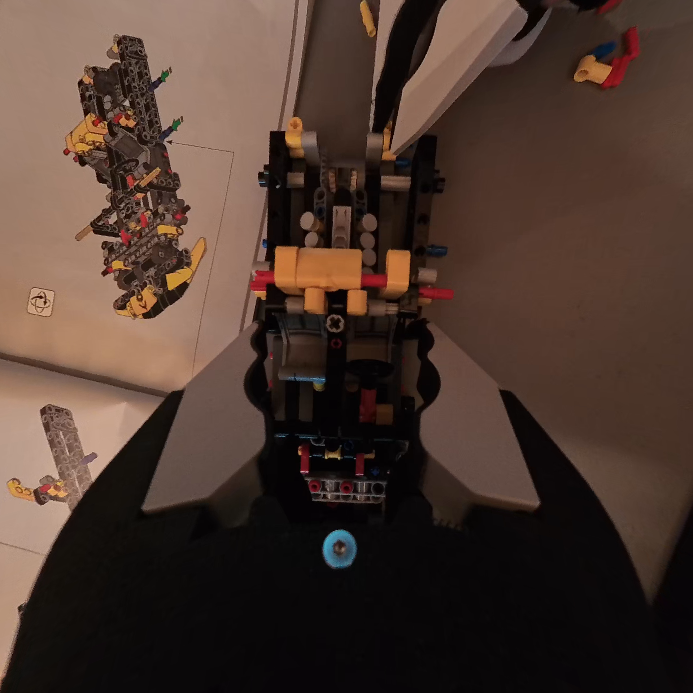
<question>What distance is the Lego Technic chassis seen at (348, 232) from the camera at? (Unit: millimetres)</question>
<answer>roughly 127 mm</answer>
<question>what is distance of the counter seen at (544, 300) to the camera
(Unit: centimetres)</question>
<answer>roughly 16.5 cm</answer>
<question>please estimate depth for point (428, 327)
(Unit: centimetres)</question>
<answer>roughly 12.3 cm</answer>
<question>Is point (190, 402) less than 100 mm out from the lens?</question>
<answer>yes</answer>
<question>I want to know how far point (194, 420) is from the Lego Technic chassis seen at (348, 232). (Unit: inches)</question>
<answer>roughly 3.7 in</answer>
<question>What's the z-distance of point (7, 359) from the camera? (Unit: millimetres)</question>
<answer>roughly 180 mm</answer>
